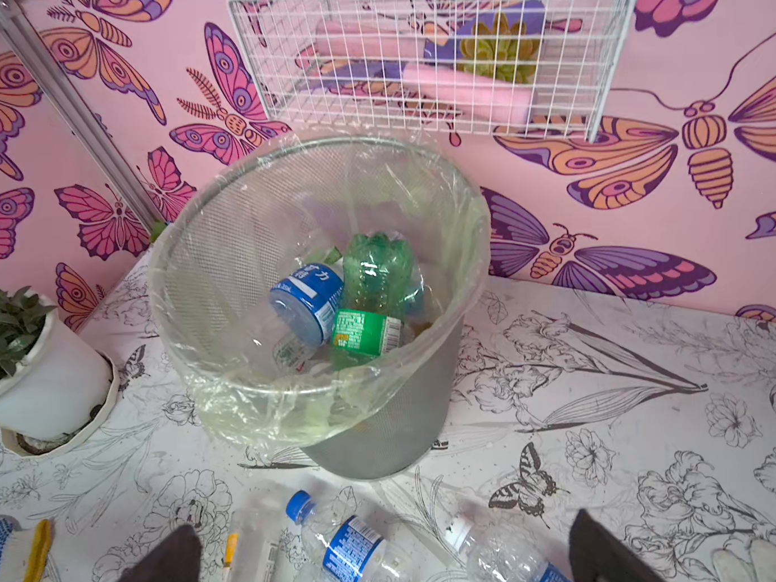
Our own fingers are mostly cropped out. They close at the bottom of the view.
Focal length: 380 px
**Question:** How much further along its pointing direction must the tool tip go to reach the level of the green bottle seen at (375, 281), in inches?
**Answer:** 9 inches from the fingertips.

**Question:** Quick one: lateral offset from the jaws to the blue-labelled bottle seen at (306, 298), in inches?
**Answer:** 3 inches left.

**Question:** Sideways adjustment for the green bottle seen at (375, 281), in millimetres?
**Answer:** Just about 10 millimetres left.

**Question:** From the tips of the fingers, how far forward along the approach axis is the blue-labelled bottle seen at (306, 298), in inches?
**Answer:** 9 inches ahead.

